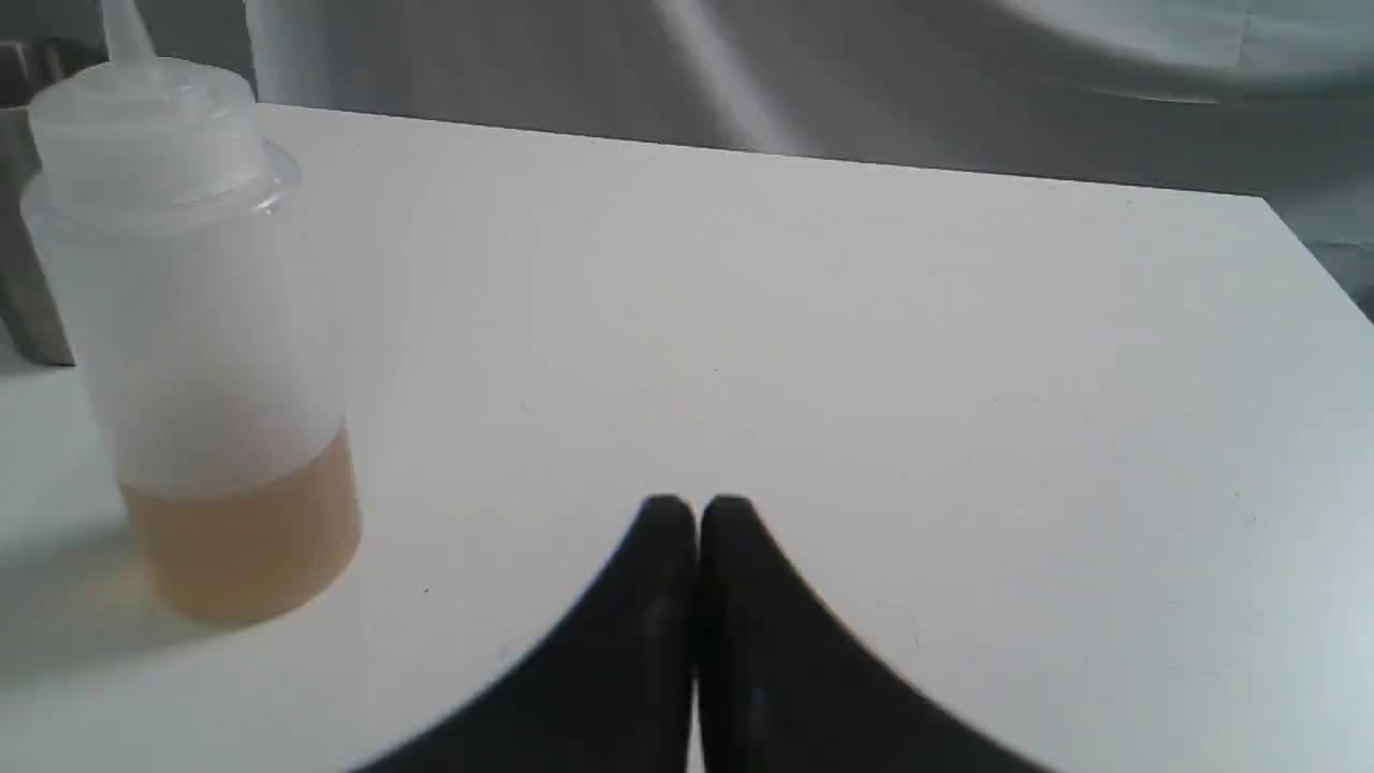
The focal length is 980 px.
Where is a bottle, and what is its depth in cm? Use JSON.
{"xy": [205, 354], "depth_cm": 27.2}
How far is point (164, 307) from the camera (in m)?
0.261
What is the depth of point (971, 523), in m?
0.384
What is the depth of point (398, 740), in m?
0.294
